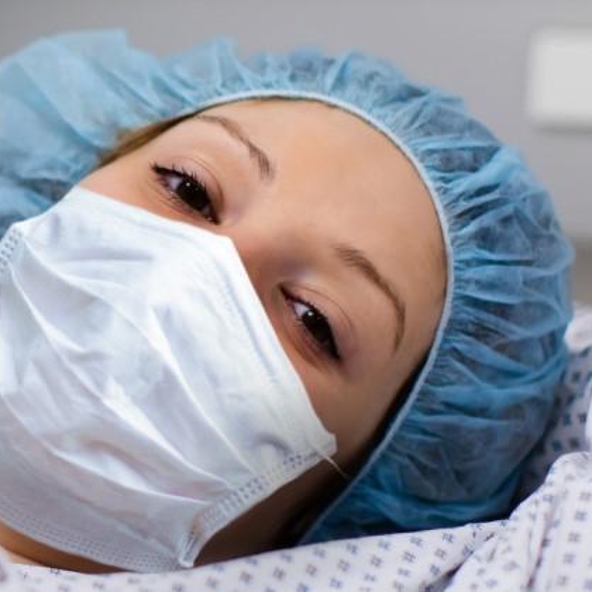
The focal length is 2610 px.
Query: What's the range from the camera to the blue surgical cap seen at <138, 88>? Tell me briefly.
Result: Estimated at 100.0cm.
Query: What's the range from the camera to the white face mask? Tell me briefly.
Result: Estimated at 88.1cm.
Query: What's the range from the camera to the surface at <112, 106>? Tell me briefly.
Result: Estimated at 99.9cm.
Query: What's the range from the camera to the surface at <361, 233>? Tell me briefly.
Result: Estimated at 91.3cm.
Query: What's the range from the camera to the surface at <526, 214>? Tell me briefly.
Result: Estimated at 96.1cm.
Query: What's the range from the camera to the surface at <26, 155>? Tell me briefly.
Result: Estimated at 101.1cm.
